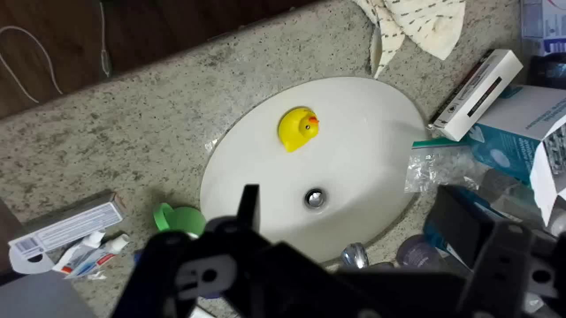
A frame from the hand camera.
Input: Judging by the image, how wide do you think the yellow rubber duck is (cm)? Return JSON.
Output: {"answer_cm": 6.9}
